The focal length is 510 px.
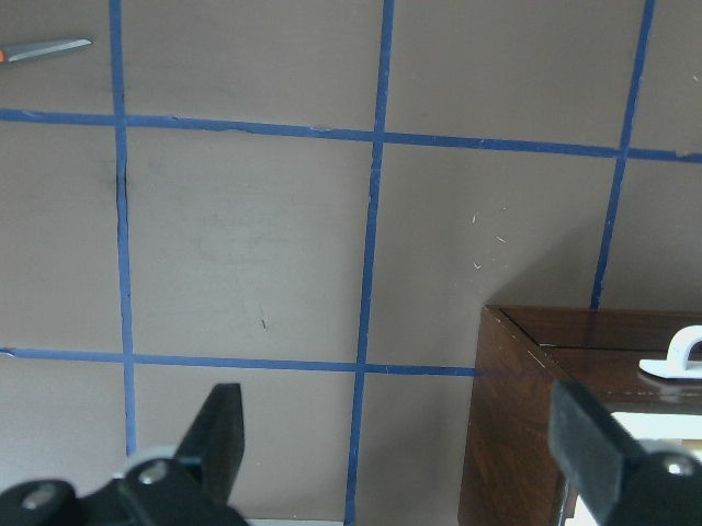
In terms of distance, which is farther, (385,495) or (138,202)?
(385,495)

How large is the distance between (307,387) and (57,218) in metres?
0.295

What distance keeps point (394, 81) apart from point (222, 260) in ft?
0.786

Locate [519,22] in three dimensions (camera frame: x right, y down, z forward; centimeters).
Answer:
(15.5, -22.7, 47.9)

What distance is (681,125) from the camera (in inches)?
19.72

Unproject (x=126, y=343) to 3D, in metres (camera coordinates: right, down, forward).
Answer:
(-0.230, 0.082, 0.510)

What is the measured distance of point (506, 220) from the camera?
20.00 inches

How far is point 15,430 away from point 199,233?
28.2 cm

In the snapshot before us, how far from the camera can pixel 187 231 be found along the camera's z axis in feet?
1.622

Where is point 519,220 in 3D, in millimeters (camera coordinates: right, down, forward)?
(164, -41, 509)

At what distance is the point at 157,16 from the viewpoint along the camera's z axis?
0.463m

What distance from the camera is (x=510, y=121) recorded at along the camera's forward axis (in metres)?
0.493

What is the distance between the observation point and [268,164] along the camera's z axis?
488mm

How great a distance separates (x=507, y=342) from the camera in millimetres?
461

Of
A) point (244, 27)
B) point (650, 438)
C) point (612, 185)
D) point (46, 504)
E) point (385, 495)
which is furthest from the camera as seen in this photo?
point (385, 495)

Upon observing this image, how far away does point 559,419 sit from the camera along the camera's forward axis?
0.128m

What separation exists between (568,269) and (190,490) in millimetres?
498

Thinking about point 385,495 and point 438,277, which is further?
point 385,495

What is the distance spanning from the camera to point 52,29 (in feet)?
1.514

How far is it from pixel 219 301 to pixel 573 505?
35.3 centimetres

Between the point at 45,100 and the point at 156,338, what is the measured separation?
0.247m

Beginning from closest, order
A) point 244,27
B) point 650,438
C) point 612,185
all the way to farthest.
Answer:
point 650,438, point 244,27, point 612,185
